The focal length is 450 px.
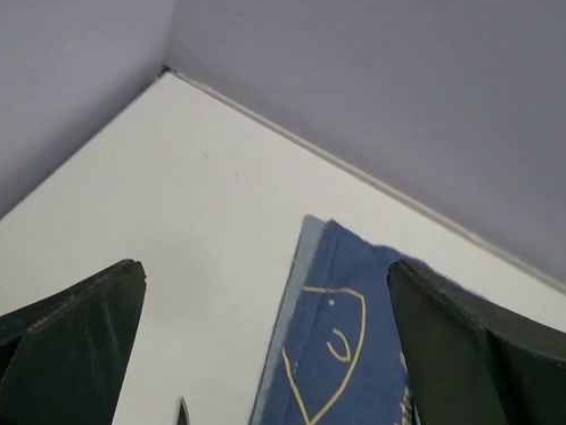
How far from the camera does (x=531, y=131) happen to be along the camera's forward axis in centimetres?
64.7

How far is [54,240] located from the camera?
0.458m

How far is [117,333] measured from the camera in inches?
5.03

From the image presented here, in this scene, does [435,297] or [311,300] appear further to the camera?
[311,300]

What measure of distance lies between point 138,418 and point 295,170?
0.417 meters

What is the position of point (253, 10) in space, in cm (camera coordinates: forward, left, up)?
(64.9, 4.3, 29.3)

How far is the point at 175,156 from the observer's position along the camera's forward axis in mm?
605

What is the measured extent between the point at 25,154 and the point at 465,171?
24.55 inches

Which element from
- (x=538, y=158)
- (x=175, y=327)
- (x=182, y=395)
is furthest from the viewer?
(x=538, y=158)

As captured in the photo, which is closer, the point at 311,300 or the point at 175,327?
the point at 175,327

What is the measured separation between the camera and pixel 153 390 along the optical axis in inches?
15.96

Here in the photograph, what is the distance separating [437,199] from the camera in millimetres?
770

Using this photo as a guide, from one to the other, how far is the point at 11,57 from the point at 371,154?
528mm

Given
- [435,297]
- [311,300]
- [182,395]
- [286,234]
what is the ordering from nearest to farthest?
[435,297] < [182,395] < [311,300] < [286,234]

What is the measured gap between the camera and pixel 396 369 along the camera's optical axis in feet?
1.706

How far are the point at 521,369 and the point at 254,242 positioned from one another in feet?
1.647

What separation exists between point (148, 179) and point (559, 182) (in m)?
0.611

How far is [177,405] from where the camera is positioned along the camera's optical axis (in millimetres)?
406

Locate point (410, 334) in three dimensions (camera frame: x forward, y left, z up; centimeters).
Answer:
(13.1, -3.8, -3.6)

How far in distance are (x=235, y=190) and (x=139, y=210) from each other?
13.5 centimetres

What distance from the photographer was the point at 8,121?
0.433m

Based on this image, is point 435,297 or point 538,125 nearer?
point 435,297

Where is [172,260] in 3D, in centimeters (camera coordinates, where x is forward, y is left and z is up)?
(50.1, 12.4, -5.4)
